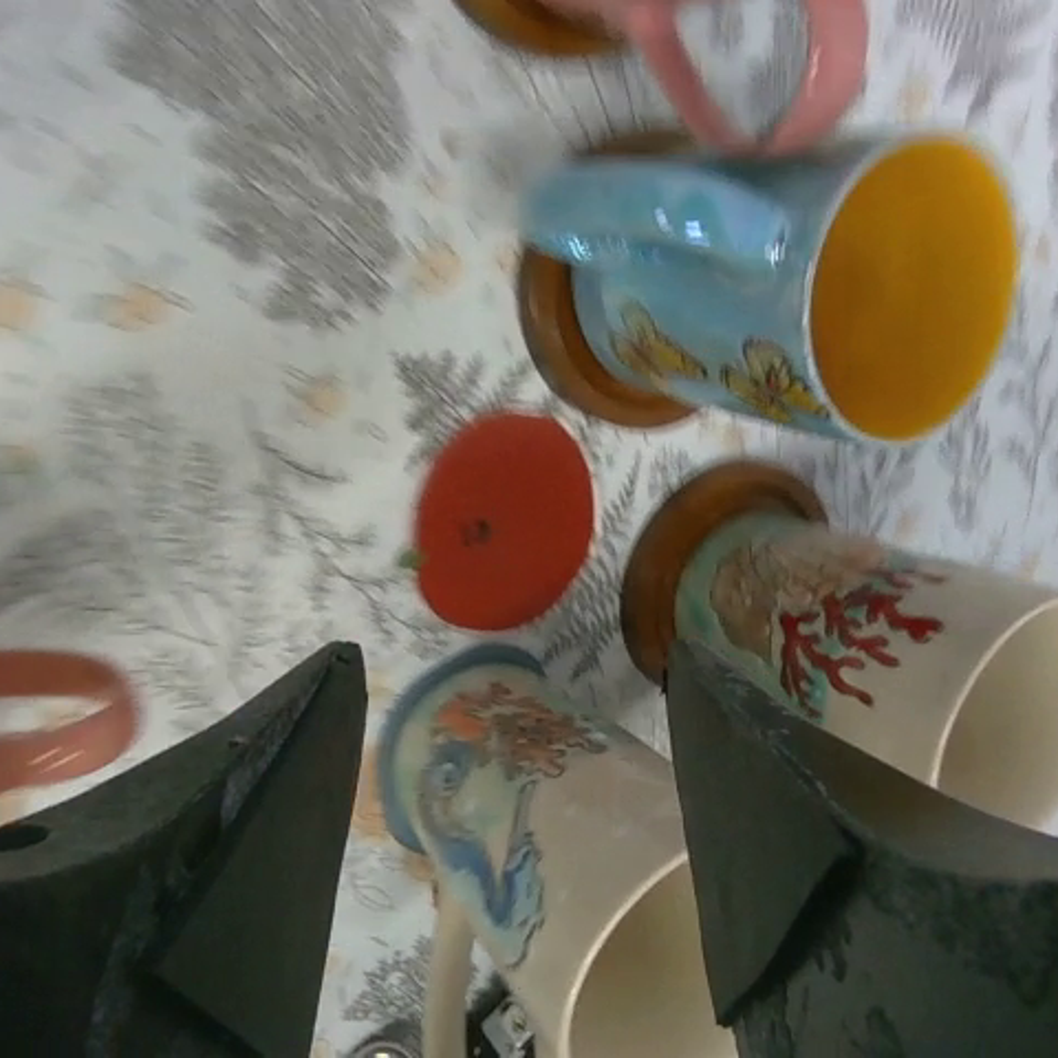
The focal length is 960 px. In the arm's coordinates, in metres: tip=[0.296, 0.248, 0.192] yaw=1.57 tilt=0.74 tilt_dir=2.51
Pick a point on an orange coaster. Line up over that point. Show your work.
Orange coaster: at (505, 501)
Spot straight below the gripper: (245, 452)
Gap right in the image: about 0.094 m
Gap up in the image: about -0.029 m
Image right, in the arm's axes = (cos(yaw), sin(yaw)) = (cos(1.57), sin(1.57)) = (0.001, 1.000)
Image up, in the arm's axes = (-sin(yaw), cos(yaw)) = (-1.000, 0.001)
Move = gap right * image right + gap up * image up = 0.094 * (0.001, 1.000) + (-0.029) * (-1.000, 0.001) = (0.029, 0.094) m
Target = tip + move = (0.296, 0.248) + (0.029, 0.094) = (0.325, 0.342) m
Distance to move = sqrt(0.029^2 + 0.094^2) = 0.098 m
Lined up before the move (within 0.02 m)? 0.098 >= 0.02, so no
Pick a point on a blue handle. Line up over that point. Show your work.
Blue handle: at (616, 208)
Spot straight below the gripper: (245, 452)
Gap right in the image: about 0.086 m
Gap up in the image: about 0.071 m
Image right, in the arm's axes = (cos(yaw), sin(yaw)) = (cos(1.57), sin(1.57)) = (0.001, 1.000)
Image up, in the arm's axes = (-sin(yaw), cos(yaw)) = (-1.000, 0.001)
Move = gap right * image right + gap up * image up = 0.086 * (0.001, 1.000) + 0.071 * (-1.000, 0.001) = (-0.071, 0.086) m
Target = tip + move = (0.296, 0.248) + (-0.071, 0.086) = (0.225, 0.334) m
Distance to move = sqrt((-0.071)^2 + 0.086^2) = 0.112 m
Lined up before the move (within 0.02 m)? 0.112 >= 0.02, so no
